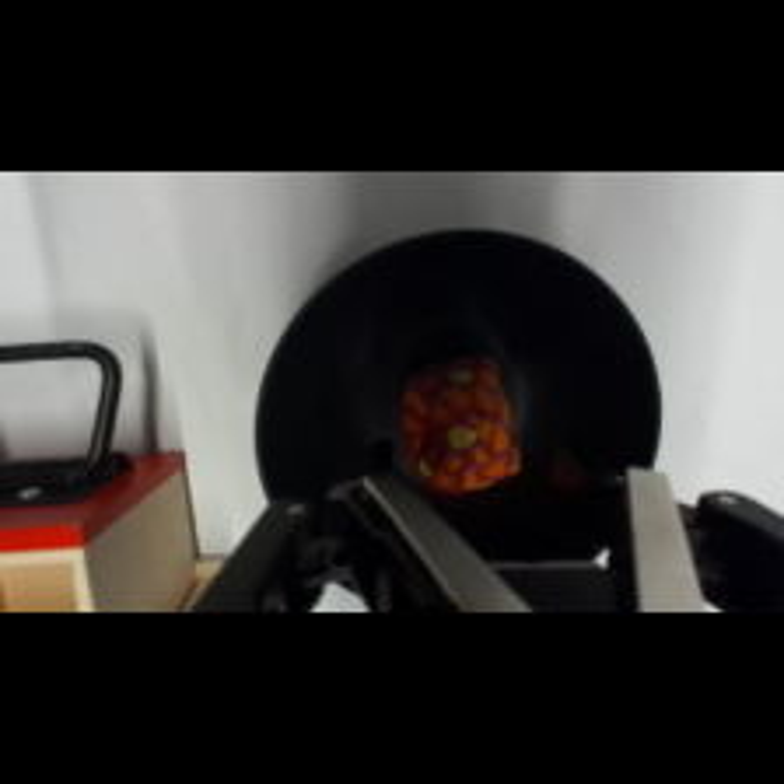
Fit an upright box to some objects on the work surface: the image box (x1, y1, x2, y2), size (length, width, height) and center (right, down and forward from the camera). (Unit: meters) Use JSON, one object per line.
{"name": "black bowl", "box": [256, 231, 662, 500], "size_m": [0.172, 0.118, 0.059], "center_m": [0.030, -0.009, 0.205]}

